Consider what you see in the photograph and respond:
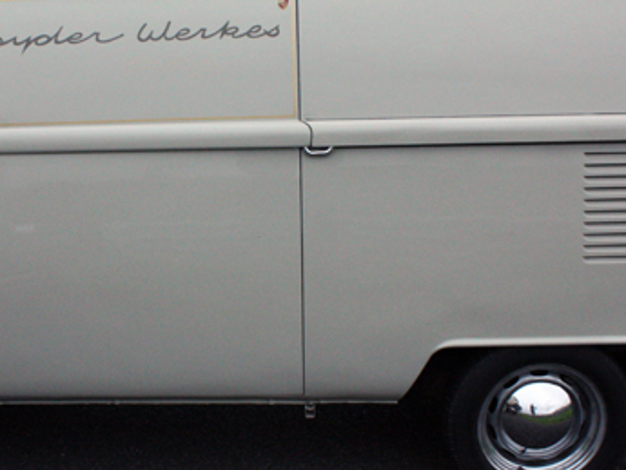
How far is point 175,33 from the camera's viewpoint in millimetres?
3103

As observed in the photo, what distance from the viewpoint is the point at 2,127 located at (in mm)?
3089

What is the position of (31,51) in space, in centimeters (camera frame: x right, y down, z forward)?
(-107, -70, 307)

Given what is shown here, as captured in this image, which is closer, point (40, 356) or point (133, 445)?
point (40, 356)

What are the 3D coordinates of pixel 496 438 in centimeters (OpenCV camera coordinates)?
(74, 83, 364)

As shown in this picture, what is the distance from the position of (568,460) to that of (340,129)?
170 cm

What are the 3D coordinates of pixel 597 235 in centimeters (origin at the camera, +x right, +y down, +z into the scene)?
(106, -1, 335)

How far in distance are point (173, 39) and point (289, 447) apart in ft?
6.72

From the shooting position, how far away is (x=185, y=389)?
3374 mm

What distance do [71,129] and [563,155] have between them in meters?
1.85

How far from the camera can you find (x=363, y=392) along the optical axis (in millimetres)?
3448

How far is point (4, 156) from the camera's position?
3104mm

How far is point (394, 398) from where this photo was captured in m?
3.49

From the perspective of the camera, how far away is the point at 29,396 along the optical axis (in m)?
3.34

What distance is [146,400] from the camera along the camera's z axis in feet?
11.1

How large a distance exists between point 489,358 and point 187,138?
147 cm

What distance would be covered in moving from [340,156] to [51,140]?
1.10 metres

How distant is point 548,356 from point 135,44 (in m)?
2.02

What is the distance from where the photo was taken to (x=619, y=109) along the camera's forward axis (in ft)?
10.7
